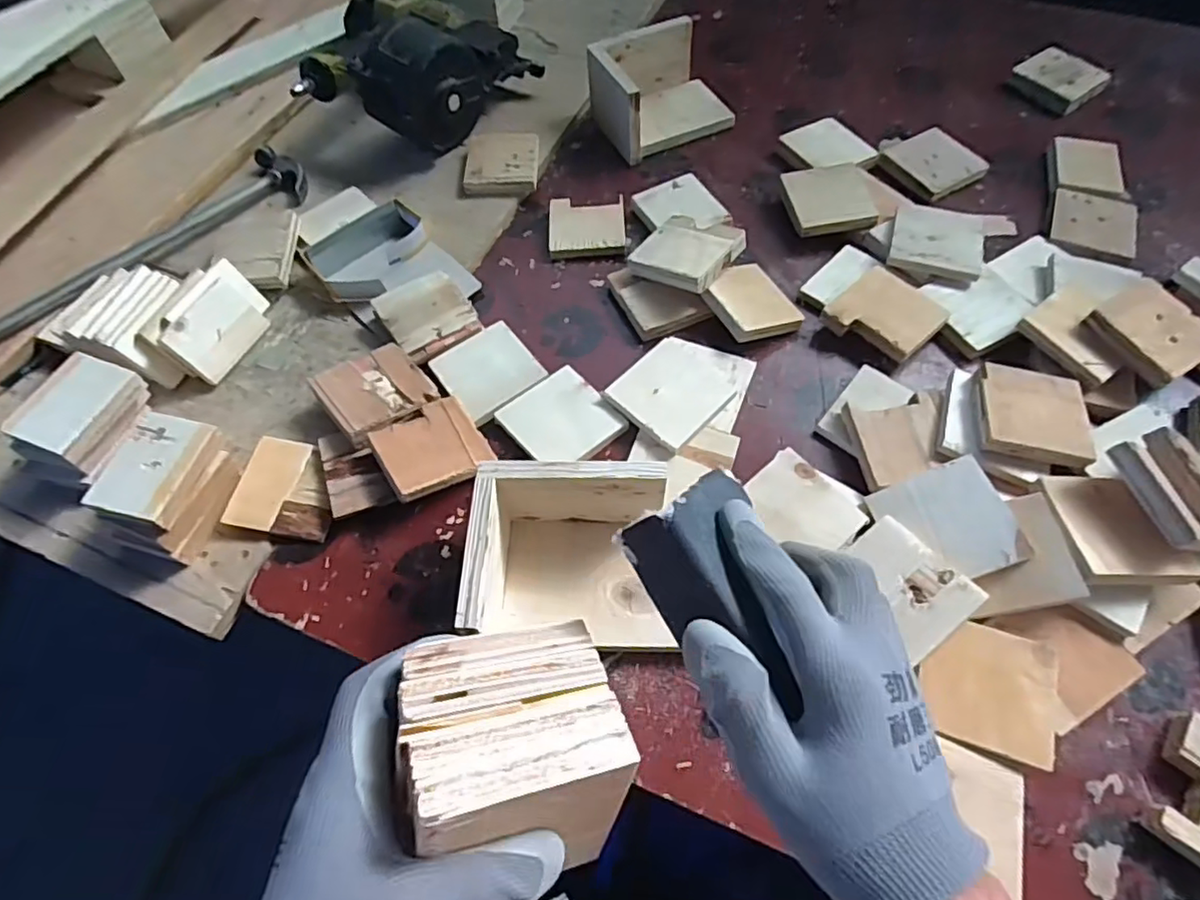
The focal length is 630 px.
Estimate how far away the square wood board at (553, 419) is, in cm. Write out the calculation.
Edge pixels: (532, 387), (594, 455)
Actual span ≈ 8.6 cm
Span in the image = √((594 − 532)² + (455 − 387)²) = 92 px
Depth = focal length × actual span ÷ span in the image = 630 × 8.6 ÷ 92 = 58.9 cm
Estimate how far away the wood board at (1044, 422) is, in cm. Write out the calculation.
Edge pixels: (980, 416), (1088, 416)
Actual span ≈ 9.2 cm
Span in the image = 1088 − 980 = 108 px
Depth = focal length × actual span ÷ span in the image = 630 × 9.2 ÷ 108 = 53.7 cm
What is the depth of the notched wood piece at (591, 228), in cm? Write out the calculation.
Edge pixels: (547, 228), (625, 228)
Actual span ≈ 8.9 cm
Span in the image = 625 − 547 = 78 px
Depth = focal length × actual span ÷ span in the image = 630 × 8.9 ÷ 78 = 71.9 cm
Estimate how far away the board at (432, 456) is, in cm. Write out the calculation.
Edge pixels: (384, 474), (476, 427)
Actual span ≈ 9.2 cm
Span in the image = √((476 − 384)² + (474 − 427)²) = 103 px
Depth = focal length × actual span ÷ span in the image = 630 × 9.2 ÷ 103 = 56.3 cm
